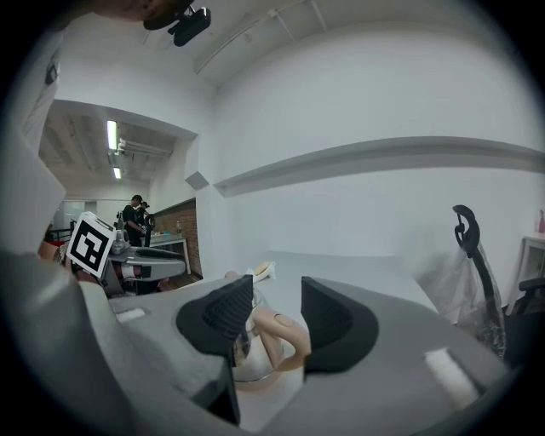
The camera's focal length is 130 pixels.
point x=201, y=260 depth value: 1529 millimeters.
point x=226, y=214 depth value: 1477 millimeters.
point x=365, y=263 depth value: 658 millimeters.
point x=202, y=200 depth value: 1442 millimeters.
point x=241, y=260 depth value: 1396 millimeters.
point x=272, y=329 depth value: 140 millimeters.
